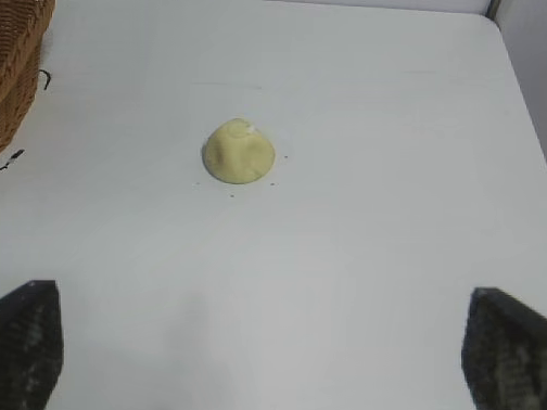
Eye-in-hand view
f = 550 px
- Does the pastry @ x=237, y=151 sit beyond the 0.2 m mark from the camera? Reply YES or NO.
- YES.
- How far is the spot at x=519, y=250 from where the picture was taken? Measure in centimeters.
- 43.9 cm.
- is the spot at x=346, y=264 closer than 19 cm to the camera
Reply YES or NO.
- NO.
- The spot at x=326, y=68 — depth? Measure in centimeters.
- 59.6 cm.
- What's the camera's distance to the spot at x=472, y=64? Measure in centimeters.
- 60.8 cm.
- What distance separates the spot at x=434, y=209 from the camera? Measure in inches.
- 18.3 in.
